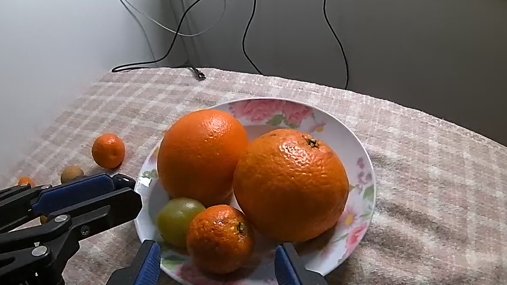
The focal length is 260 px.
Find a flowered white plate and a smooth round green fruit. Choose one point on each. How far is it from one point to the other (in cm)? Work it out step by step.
Flowered white plate: pixel (327, 250), depth ≈ 14.1 cm
Smooth round green fruit: pixel (174, 218), depth ≈ 16.1 cm
Offset across the image ≈ 9.4 cm
Depth offset = 16.1 − 14.1 = 2.0 cm
Distance = √(offset across the image² + depth offset²) = √(9.4² + 2.0²) = 9.6 cm
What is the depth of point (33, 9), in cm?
29.6
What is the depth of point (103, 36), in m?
0.447
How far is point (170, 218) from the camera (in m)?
0.162
